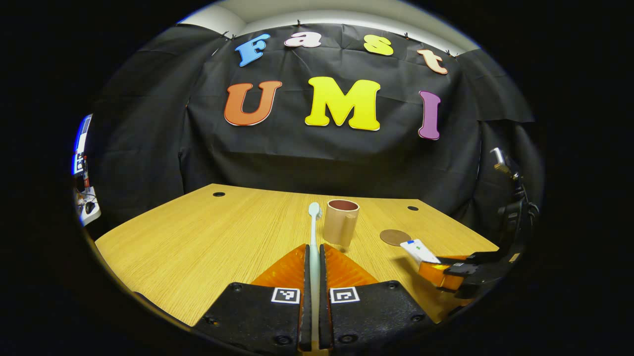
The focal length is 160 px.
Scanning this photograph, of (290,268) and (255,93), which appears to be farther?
(255,93)

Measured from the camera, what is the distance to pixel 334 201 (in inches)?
14.36

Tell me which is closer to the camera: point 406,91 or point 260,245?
point 260,245

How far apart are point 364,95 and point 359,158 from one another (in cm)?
33.6

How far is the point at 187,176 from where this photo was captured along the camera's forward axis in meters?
0.624

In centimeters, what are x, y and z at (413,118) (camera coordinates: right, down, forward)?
(46.1, -33.9, 57.8)

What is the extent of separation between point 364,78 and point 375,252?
79.0 cm

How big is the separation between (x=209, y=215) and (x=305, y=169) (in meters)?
0.431

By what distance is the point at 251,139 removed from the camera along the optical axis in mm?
639

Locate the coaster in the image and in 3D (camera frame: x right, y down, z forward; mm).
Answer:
(395,237), at (213, 165, 361)

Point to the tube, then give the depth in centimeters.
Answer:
[420, 250], 19.9 centimeters

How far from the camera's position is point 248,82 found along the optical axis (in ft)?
1.929

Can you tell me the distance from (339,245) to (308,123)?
55.2cm

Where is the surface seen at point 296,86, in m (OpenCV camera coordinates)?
(-0.084, -0.510, 0.606)

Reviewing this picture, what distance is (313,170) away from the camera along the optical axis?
672 millimetres

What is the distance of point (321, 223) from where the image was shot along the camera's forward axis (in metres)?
0.429

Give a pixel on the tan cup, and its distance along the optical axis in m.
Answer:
(341, 222), 0.318 m

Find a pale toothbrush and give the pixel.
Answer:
(313, 225)

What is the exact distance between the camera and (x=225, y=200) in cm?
50.3

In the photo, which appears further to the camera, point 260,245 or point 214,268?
point 260,245

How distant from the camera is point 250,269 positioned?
0.222 meters

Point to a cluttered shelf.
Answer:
[84, 198]
